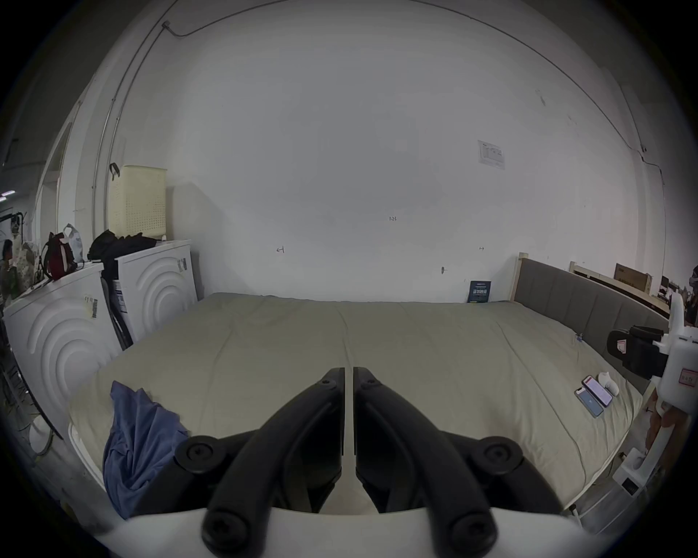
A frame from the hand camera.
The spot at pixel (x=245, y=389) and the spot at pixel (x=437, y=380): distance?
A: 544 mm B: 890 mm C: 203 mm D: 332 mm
A
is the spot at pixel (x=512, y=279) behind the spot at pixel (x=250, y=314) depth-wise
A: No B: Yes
B
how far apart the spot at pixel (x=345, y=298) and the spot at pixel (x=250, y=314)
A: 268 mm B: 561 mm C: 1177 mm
B
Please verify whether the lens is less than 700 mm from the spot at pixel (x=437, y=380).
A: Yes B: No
A
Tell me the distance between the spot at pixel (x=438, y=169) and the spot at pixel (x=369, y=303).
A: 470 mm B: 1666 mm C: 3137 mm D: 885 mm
D
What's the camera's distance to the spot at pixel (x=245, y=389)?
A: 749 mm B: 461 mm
B
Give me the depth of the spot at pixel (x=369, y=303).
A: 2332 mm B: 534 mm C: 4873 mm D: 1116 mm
D
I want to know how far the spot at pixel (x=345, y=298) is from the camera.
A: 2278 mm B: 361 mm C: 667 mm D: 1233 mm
D
